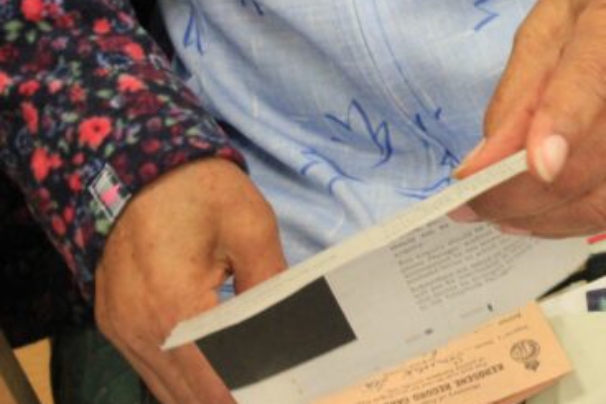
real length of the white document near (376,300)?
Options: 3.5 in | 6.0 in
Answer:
6.0 in
